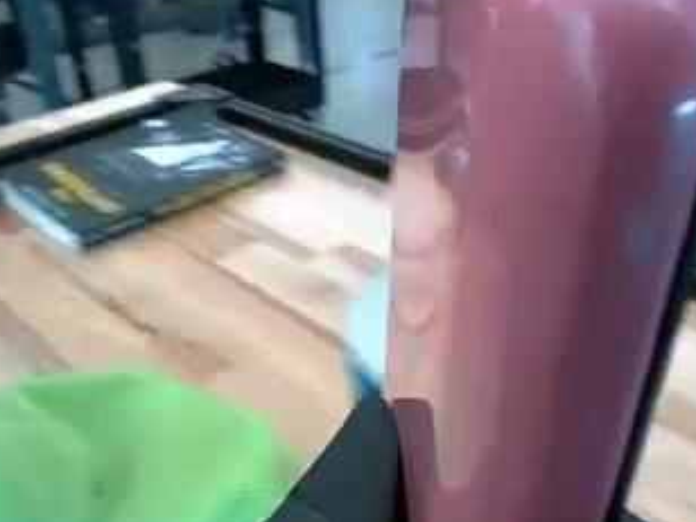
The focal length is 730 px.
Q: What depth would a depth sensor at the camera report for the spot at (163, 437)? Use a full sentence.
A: Judging by eye, the spot at (163, 437) is 14.5 inches from the camera.
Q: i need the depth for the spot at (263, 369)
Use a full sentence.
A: In camera coordinates, the spot at (263, 369) has a depth of 17.4 inches.
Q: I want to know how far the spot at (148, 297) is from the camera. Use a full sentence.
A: In camera coordinates, the spot at (148, 297) has a depth of 20.5 inches.
